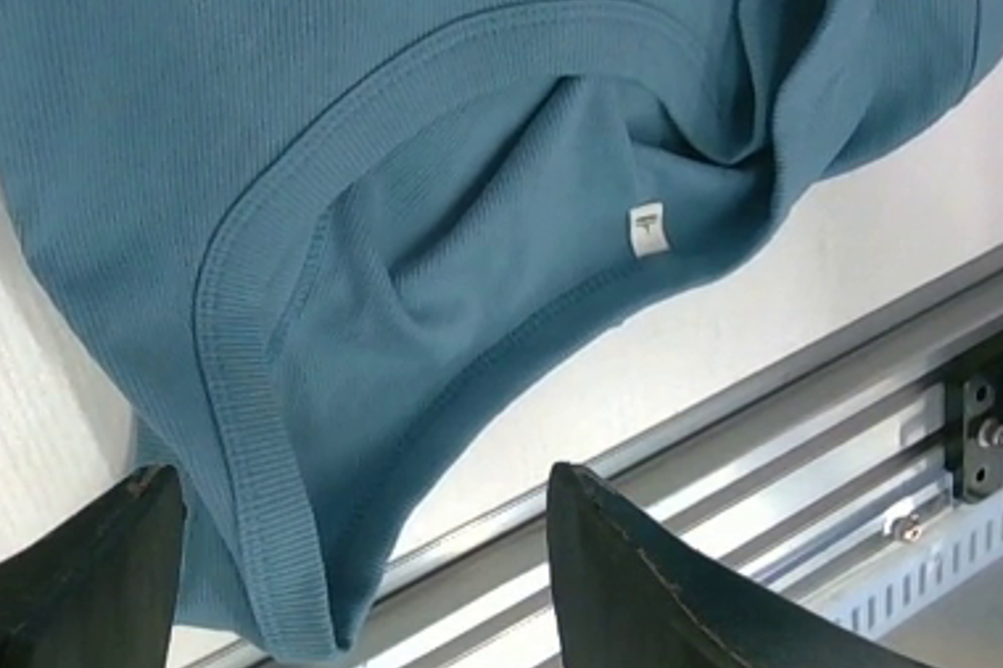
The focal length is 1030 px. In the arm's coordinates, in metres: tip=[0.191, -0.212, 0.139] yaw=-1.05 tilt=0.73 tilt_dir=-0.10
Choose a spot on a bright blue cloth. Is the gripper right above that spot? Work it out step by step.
Bright blue cloth: pixel (336, 33)
Going straight down, the gripper lands at: (150, 312)
Error right in the picture ≈ 0.042 m
Error up in the picture ≈ 0.063 m
Picture right, in the arm's axes = (cos(yaw), sin(yaw)) = (cos(-1.05), sin(-1.05)) = (0.498, -0.867)
Picture up, in the arm's axes = (-sin(yaw), cos(yaw)) = (0.867, 0.498)
Move = error right · picture right + error up · picture up = 0.042 · (0.498, -0.867) + 0.063 · (0.867, 0.498) = (0.076, -0.005) m
New position = tip + move = (0.191, -0.212) + (0.076, -0.005) = (0.267, -0.217) m
Distance to move = √(0.076² + (-0.005)²) = 0.076 m
Lined up (within 0.02 m)? 0.076 ≥ 0.02, so no
